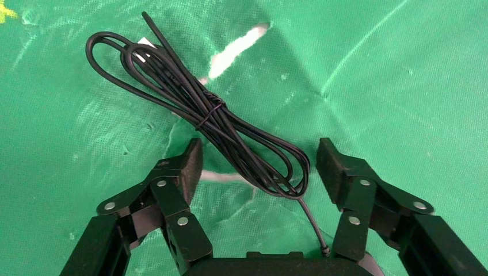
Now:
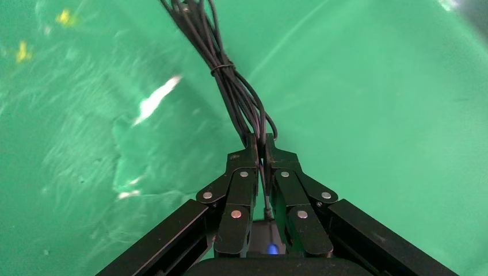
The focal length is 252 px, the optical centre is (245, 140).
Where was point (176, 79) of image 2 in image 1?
[262, 29]
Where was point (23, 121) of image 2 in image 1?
[56, 62]
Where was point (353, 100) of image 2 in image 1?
out of view
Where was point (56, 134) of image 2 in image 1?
[96, 85]
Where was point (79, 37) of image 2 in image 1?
out of view
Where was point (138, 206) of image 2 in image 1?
[193, 194]
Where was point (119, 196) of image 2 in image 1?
hidden
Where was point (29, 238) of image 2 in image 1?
[53, 215]
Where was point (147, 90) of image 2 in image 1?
[222, 40]
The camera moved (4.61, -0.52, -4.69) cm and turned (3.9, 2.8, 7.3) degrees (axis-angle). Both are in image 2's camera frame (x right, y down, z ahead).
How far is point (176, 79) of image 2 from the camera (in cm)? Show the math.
In image 1: (262, 29)
Lens distortion: small
With the camera's turn undone = (262, 29) rotated by (-3.9, -2.8, -7.3) degrees = (237, 49)
Parallax in x = 237 - 176 = 61 px
Pixels from centre = 237 - 245 = -8 px
Depth = (focal length · move right - pixels from centre · move ahead) / parallax = (252 · 4.61 - (-8) · (-4.69)) / 61 = (1161.72 - 37.52) / 61 = 1124.2 / 61 = 18.4 cm
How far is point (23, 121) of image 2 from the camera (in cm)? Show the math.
In image 1: (56, 62)
Lens distortion: small
With the camera's turn undone = (56, 62) rotated by (-3.9, -2.8, -7.3) degrees = (32, 104)
Parallax in y = 104 - 121 = -17 px
Pixels from centre = 104 - 140 = -36 px
Depth = (focal length · move down - pixels from centre · move ahead) / parallax = (252 · (-0.52) - (-36) · (-4.69)) / (-17) = (-131.04 - 168.84) / (-17) = -299.88 / (-17) = 17.6 cm
